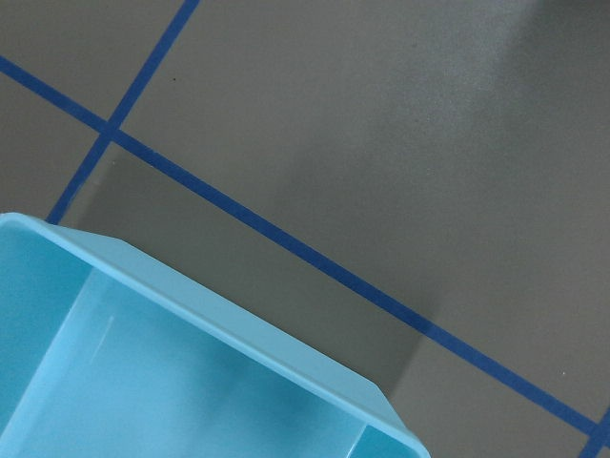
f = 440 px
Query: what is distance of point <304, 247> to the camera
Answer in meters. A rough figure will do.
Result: 0.31 meters, roughly.
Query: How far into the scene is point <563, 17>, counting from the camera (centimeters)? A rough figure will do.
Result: That's 31 centimeters.
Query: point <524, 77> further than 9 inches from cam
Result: yes
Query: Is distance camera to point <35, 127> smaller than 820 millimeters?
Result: yes
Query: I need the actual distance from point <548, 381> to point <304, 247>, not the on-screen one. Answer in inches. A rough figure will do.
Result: Close to 7 inches.
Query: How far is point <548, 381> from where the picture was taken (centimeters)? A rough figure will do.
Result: Somewhere near 30 centimeters.
